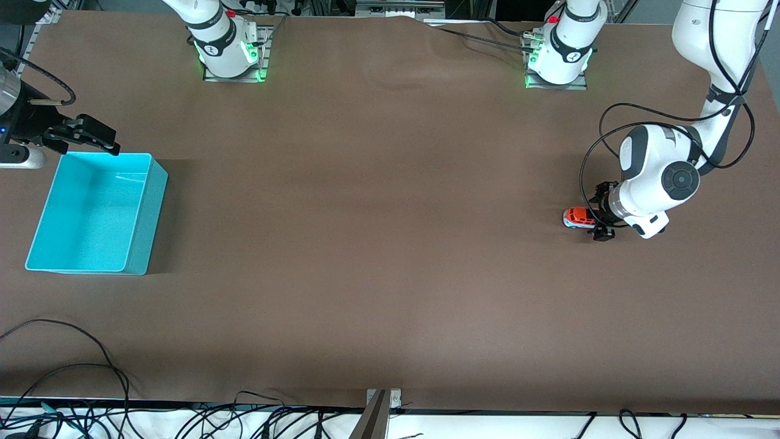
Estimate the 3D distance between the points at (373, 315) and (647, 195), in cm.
66.5
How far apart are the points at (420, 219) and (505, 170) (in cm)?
29.1
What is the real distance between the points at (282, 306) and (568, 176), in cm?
87.4
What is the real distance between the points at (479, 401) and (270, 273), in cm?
61.9
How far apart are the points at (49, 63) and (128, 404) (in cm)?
110.7
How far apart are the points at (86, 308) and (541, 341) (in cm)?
117.2
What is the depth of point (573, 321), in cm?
101.9
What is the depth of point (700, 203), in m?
1.124
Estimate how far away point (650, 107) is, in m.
1.222
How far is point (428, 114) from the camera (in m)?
1.207
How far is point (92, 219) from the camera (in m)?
1.103
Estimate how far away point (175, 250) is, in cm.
107.8
